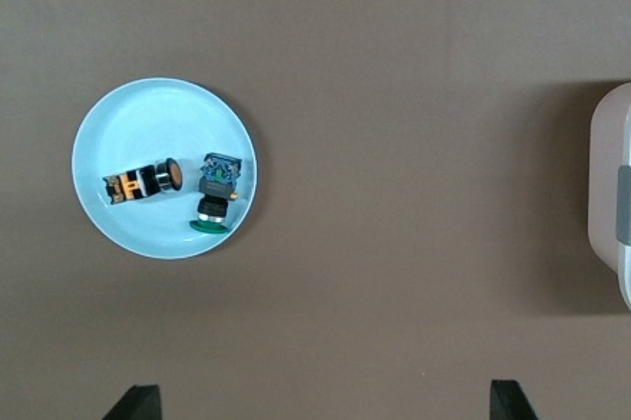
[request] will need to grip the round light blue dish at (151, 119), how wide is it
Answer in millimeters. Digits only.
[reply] 183
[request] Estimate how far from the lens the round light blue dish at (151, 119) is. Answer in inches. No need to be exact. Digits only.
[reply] 22
